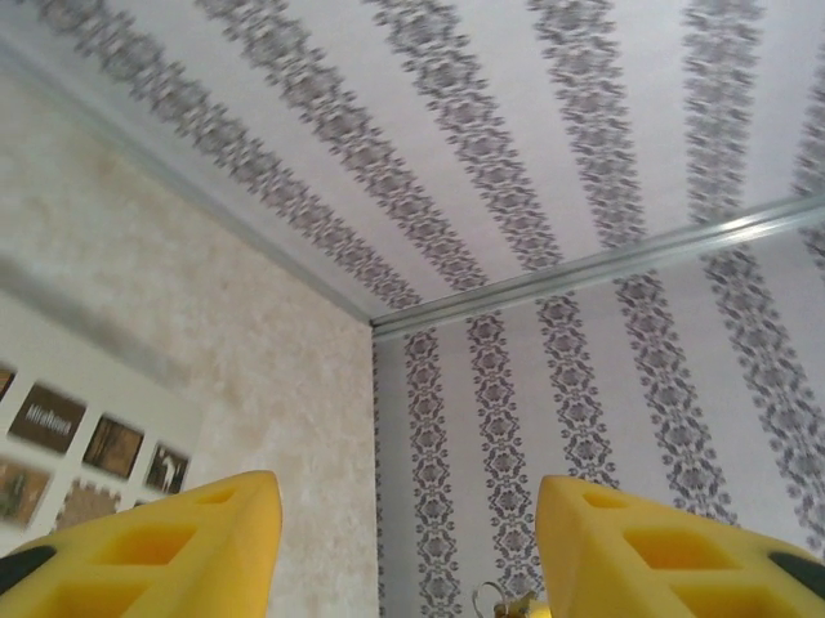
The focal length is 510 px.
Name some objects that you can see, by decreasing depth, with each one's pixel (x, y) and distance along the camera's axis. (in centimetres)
- brown picture tile panel: [166, 473], 40.3 cm
- brown picture tile panel: [114, 447], 37.0 cm
- brown picture tile panel: [84, 501], 34.2 cm
- brown picture tile panel: [49, 419], 33.5 cm

